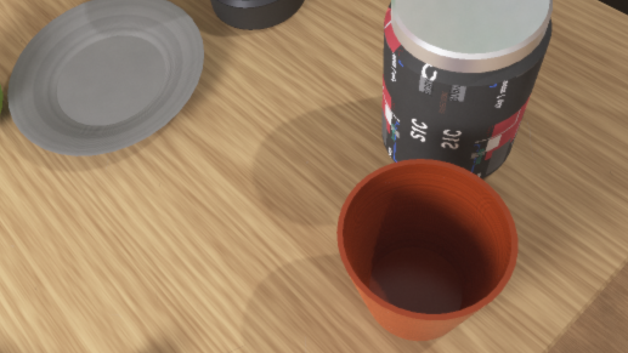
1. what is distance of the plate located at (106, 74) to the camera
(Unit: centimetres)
roughly 51.3 centimeters
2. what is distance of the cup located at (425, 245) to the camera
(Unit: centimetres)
roughly 41.6 centimeters
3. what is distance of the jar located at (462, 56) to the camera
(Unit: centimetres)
roughly 32.6 centimeters
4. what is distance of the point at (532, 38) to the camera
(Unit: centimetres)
roughly 32.8 centimeters
